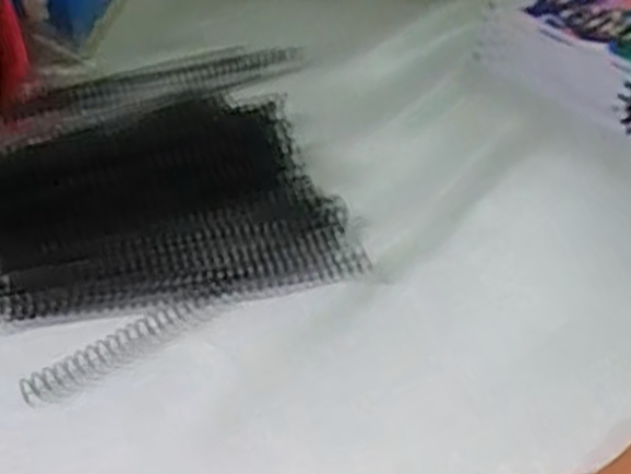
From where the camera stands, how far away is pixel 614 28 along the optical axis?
667 millimetres

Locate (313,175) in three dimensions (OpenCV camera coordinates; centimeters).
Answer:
(0.0, -4.3, 60.3)

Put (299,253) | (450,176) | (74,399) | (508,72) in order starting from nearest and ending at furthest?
(74,399), (299,253), (450,176), (508,72)

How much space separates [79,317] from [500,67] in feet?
1.290

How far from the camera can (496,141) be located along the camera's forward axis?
2.158 feet

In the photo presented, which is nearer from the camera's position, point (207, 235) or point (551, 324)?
point (551, 324)

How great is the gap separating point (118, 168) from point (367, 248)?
0.168m

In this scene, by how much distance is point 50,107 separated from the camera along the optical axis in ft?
2.065

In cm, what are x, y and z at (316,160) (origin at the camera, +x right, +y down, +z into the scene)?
(0.1, -5.5, 61.8)

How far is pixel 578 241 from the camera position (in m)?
0.541

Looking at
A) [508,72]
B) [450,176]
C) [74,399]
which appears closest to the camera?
[74,399]

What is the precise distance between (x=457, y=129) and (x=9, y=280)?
341 mm

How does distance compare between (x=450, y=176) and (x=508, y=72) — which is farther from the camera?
(x=508, y=72)

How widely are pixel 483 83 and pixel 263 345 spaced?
1.093 feet

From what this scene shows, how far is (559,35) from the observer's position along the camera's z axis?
67.5 centimetres

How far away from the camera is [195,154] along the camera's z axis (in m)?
0.581

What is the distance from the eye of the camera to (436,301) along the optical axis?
494 mm

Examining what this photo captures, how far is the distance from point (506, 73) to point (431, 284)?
0.268 metres

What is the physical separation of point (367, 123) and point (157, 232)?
201mm

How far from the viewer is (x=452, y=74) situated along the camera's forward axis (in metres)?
0.716

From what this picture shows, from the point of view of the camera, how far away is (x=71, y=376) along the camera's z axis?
1.552ft

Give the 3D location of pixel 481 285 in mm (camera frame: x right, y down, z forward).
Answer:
(98, 28, 501)
